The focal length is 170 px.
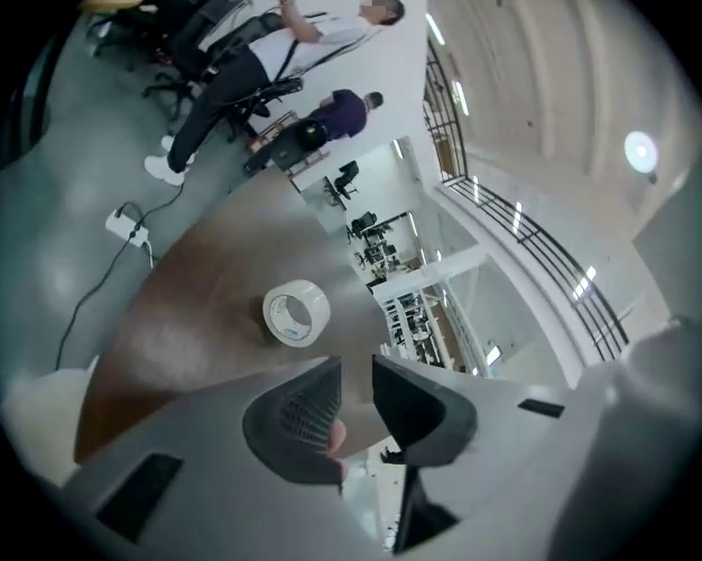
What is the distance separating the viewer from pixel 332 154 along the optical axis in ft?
6.594

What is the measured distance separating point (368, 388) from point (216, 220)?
2.188ft

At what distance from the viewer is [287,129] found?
1.190 m

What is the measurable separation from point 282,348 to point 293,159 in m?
1.842

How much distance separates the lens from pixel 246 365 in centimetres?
22.0

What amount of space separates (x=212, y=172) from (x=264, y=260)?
1518 millimetres

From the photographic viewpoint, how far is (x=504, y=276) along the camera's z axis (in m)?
1.974

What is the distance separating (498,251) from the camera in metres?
2.153

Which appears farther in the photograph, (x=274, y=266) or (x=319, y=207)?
(x=319, y=207)

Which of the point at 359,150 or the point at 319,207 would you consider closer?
the point at 359,150

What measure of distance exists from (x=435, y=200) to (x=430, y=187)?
2.076 feet

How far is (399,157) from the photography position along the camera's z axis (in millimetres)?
4332

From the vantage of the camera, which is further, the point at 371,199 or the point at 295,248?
the point at 371,199

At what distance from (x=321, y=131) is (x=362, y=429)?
1.981 m

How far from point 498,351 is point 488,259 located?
189.5cm

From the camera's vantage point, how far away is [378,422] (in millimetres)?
522

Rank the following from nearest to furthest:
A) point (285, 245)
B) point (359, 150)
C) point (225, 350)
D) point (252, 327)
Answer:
point (225, 350), point (252, 327), point (285, 245), point (359, 150)

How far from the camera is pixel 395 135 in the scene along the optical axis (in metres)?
1.881

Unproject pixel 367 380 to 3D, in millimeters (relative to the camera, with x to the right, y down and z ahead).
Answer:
(60, 375, 579)

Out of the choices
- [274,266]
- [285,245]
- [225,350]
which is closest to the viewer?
[225,350]

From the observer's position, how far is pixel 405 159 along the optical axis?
4.377 metres

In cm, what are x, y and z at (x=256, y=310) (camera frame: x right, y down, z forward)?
(-17.1, 5.4, 28.2)

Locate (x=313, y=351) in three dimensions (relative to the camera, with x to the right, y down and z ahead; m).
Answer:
(-0.089, 0.170, 0.382)
